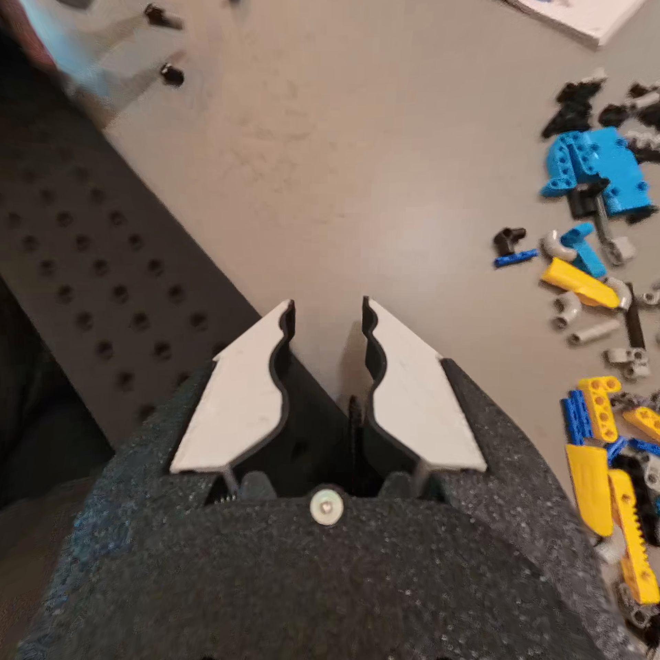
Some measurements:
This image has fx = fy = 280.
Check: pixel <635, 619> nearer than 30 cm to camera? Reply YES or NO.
YES

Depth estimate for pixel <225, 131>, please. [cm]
19.8 cm

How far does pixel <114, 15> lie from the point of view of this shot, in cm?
22.6 cm

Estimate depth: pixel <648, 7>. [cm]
20.3 cm

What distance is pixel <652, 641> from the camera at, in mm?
123 mm

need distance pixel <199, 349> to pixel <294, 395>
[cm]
5.6 cm

